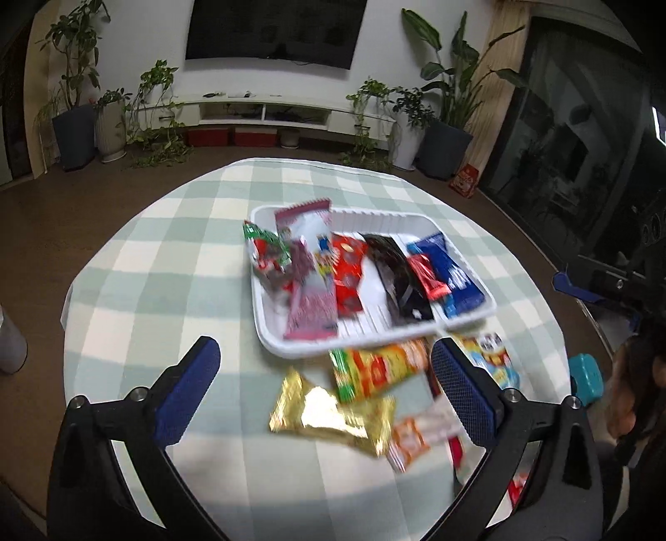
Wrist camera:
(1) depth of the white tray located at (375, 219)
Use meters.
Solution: 0.39
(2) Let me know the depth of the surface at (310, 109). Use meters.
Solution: 1.93
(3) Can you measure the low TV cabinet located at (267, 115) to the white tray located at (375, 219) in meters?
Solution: 2.01
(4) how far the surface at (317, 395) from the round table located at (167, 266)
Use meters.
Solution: 0.23
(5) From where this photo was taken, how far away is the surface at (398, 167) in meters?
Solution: 2.25
